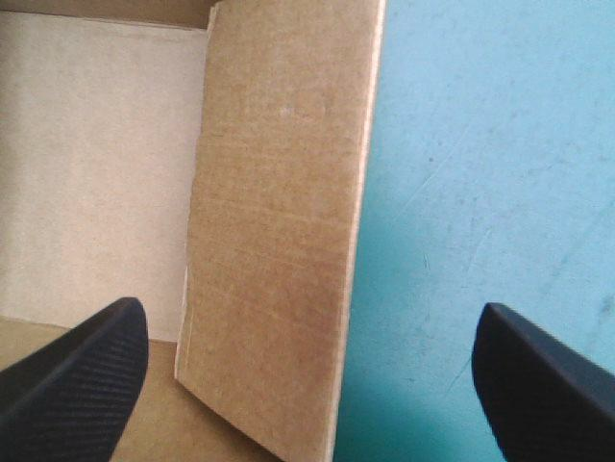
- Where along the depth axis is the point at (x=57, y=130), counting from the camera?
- Approx. 273 mm.
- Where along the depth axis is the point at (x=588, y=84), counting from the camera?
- Approx. 246 mm.
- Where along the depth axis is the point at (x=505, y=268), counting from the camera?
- Approx. 255 mm.
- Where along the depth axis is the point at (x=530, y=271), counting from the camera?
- Approx. 254 mm.
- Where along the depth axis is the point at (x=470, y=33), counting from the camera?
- Approx. 249 mm.
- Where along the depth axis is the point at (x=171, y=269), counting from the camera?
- Approx. 271 mm.
